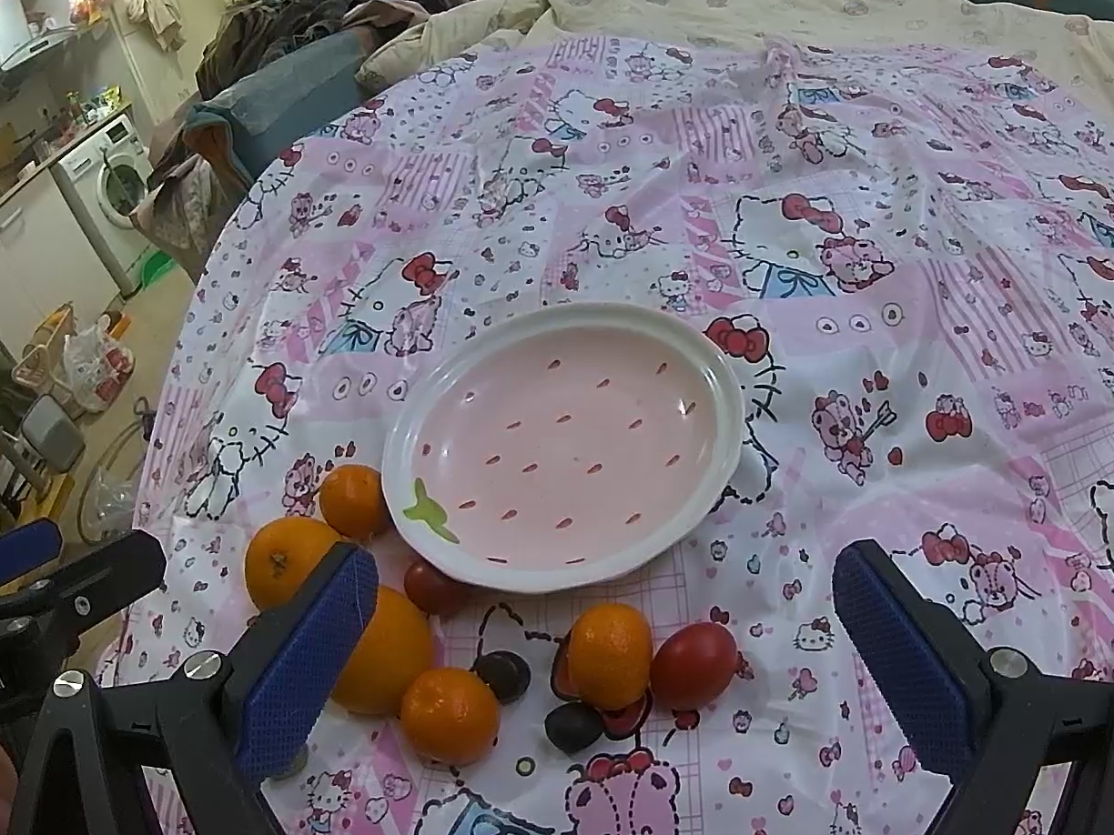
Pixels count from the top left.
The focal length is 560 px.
The unfilled pink plate less wide than 8 centimeters?

no

Quick one: depth of the unfilled pink plate? Tell me briefly.

I'd say 32.5 centimeters.

Could you estimate how far the red tomato at pixel (x=695, y=663) is from the camera? Tell me briefly.

Around 20.0 centimeters.

